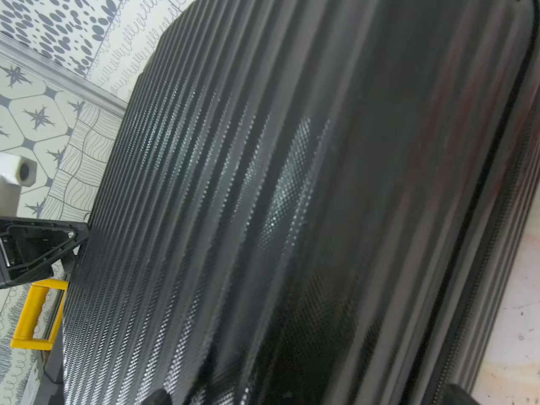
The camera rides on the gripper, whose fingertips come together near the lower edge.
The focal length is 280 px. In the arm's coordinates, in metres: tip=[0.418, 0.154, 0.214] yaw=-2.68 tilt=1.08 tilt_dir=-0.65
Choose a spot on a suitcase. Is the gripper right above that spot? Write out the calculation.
Suitcase: at (322, 174)
Going straight down, the gripper lands at: (304, 404)
Error right in the picture ≈ 0.032 m
Error up in the picture ≈ 0.056 m
Picture right, in the arm's axes = (cos(yaw), sin(yaw)) = (cos(-2.68), sin(-2.68)) = (-0.895, -0.445)
Picture up, in the arm's axes = (-sin(yaw), cos(yaw)) = (0.445, -0.895)
Move = error right * picture right + error up * picture up = 0.032 * (-0.895, -0.445) + 0.056 * (0.445, -0.895) = (-0.004, -0.064) m
Target = tip + move = (0.418, 0.154) + (-0.004, -0.064) = (0.414, 0.090) m
Length of the move = sqrt((-0.004)^2 + (-0.064)^2) = 0.064 m
Lined up (within 0.02 m)? 0.064 >= 0.02, so no
